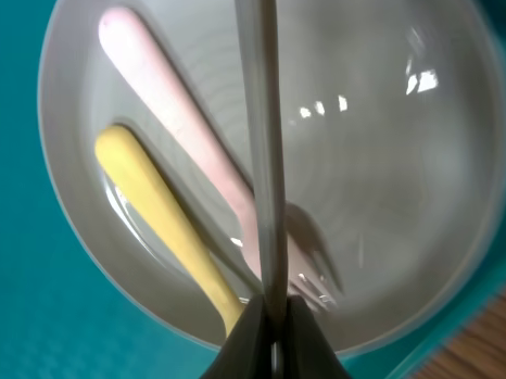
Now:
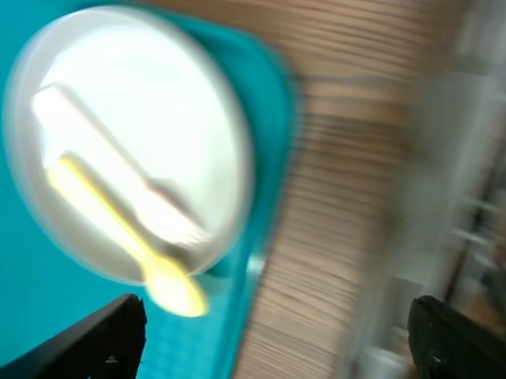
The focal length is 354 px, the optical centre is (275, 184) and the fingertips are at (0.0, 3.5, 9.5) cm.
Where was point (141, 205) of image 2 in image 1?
[233, 232]
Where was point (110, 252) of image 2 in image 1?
[159, 276]
